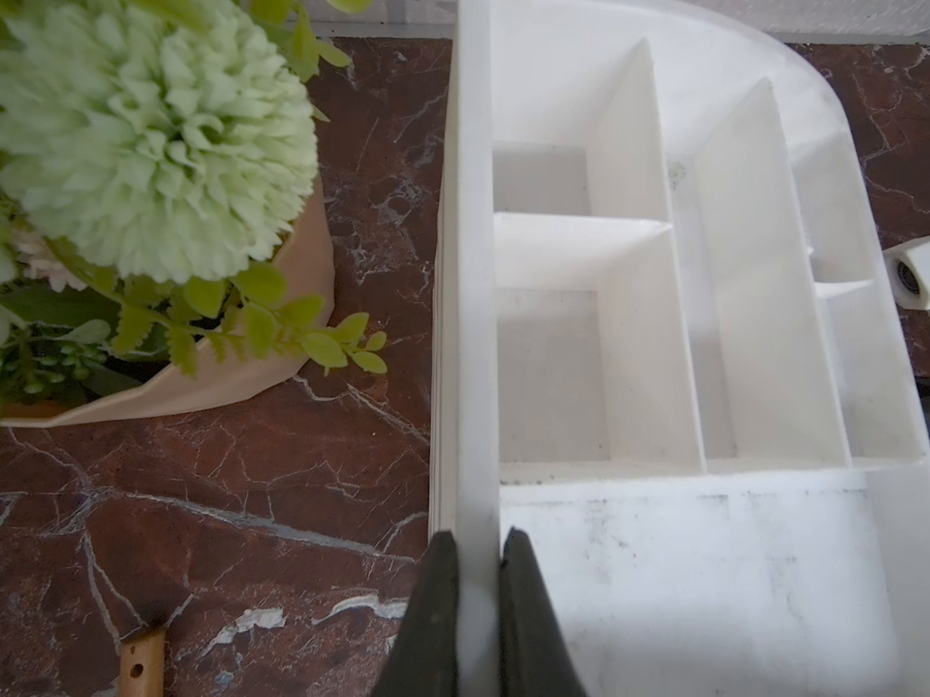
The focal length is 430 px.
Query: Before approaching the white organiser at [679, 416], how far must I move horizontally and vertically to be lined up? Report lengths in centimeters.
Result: right: 6.0 cm and up: 0.1 cm
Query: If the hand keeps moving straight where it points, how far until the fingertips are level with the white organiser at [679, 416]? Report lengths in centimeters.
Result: approximately 4.1 cm
